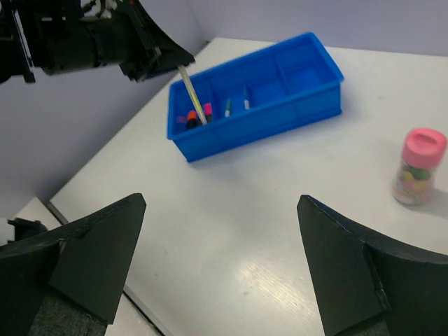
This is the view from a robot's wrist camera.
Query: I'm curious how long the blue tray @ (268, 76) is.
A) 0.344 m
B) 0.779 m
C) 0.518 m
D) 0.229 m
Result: A
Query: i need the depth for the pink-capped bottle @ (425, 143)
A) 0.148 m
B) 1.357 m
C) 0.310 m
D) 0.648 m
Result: C
